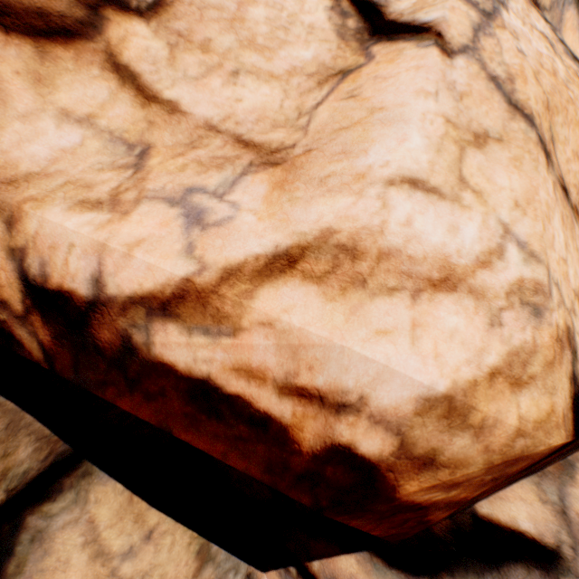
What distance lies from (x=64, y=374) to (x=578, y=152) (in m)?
6.91

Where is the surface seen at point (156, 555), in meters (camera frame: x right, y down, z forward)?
(-1.66, 3.34, 3.63)

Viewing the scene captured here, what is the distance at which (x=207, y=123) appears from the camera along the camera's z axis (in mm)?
3061

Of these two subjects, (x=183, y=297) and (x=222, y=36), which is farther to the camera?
(x=222, y=36)

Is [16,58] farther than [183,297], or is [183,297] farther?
[16,58]

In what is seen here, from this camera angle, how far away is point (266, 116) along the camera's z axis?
3238mm

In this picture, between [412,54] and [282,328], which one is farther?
[412,54]

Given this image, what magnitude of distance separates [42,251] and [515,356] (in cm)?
384

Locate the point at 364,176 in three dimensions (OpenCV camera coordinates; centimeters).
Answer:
(66, -99, 254)

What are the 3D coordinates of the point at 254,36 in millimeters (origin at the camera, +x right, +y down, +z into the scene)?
(-403, -2926, 3350)

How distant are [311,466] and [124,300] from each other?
6.31ft

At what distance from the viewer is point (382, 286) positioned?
208 centimetres

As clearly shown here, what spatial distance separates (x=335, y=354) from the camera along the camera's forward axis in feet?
6.27

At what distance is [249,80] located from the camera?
3232mm

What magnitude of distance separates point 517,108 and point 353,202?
2.63 meters

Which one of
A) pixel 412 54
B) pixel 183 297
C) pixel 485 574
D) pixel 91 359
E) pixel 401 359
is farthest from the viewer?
pixel 412 54

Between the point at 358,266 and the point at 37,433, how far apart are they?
4384 millimetres

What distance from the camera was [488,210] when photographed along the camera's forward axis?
8.68ft

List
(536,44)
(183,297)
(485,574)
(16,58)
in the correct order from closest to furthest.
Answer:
(183,297)
(16,58)
(485,574)
(536,44)

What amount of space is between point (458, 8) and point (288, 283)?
430cm

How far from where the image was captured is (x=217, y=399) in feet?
7.37

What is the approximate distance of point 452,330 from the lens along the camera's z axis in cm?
213

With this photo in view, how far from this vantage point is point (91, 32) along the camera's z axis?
112 inches
